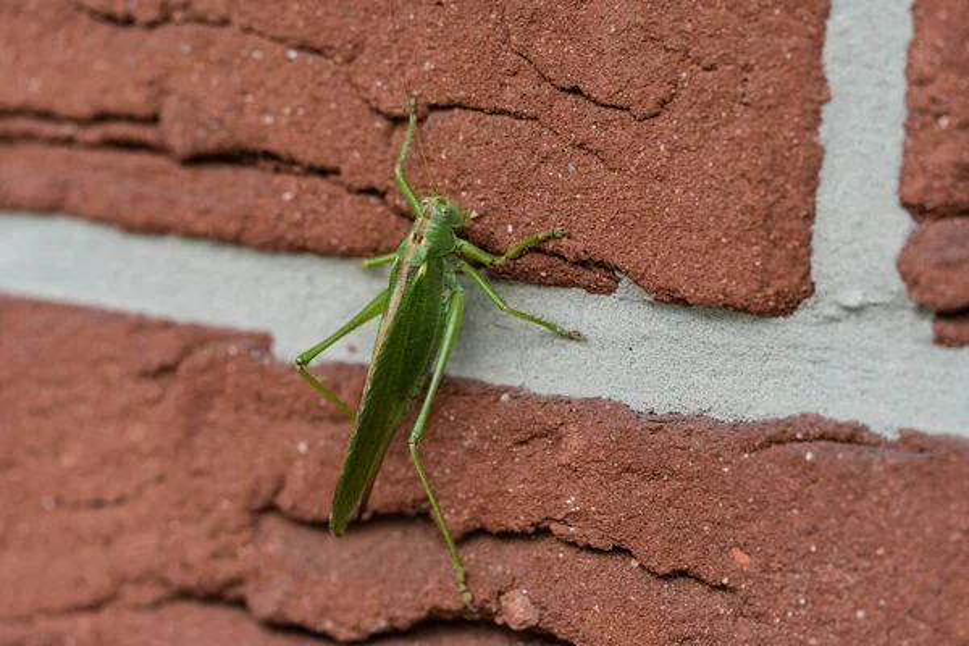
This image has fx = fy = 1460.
Range to the green grasshopper (centimetres)? No need to be exact.

About 20 cm

